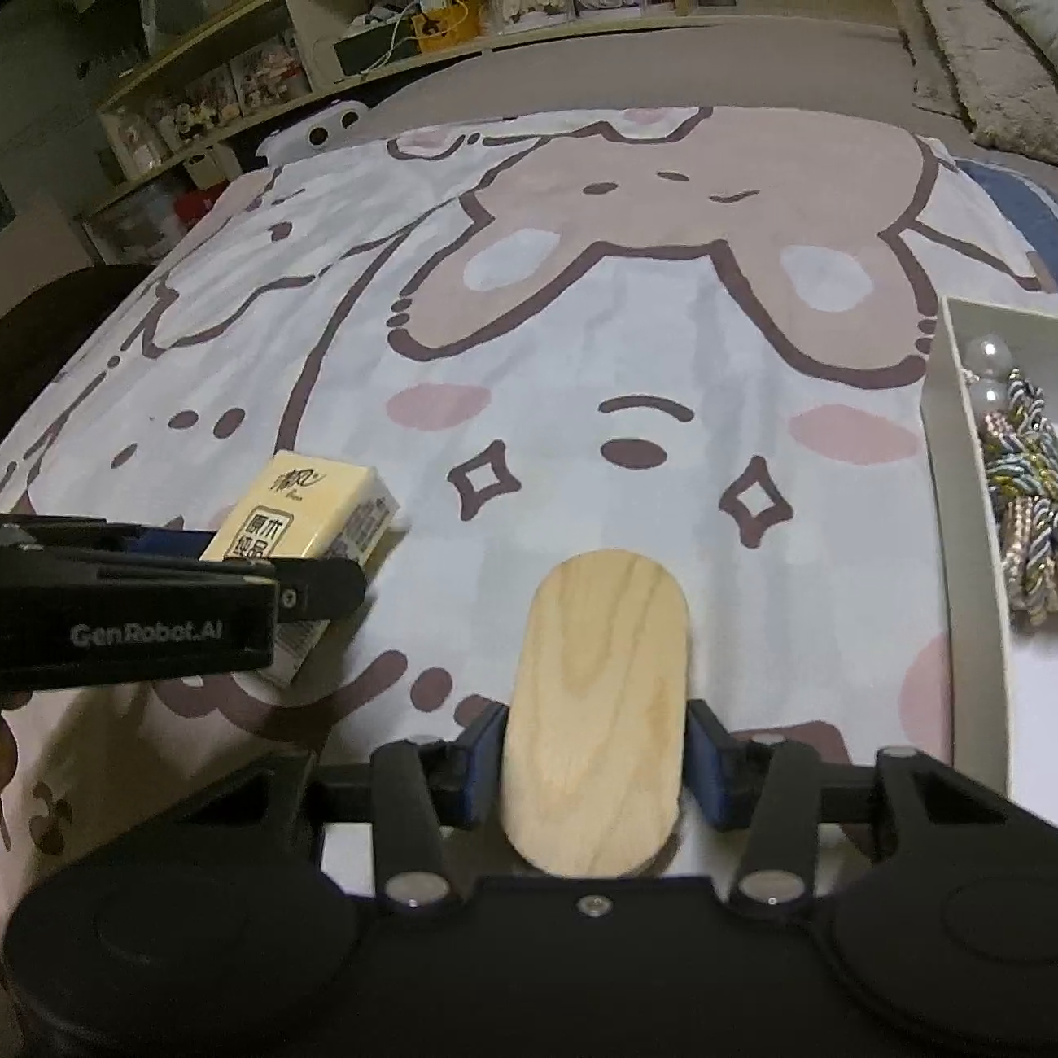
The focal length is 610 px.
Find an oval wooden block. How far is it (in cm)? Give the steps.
Position in the image: (597, 717)
Endpoints: (510, 706), (684, 720)
Apparent size = √((684 − 510)² + (720 − 706)²) = 175 px
True size ≈ 3.9 cm
Depth = focal length × true size ÷ apparent size = 610 × 3.9 ÷ 175 = 13.6 cm
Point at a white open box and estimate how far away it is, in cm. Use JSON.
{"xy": [965, 521], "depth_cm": 14.9}
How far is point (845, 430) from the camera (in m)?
0.208
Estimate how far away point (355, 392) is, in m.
0.258
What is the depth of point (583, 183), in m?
0.349
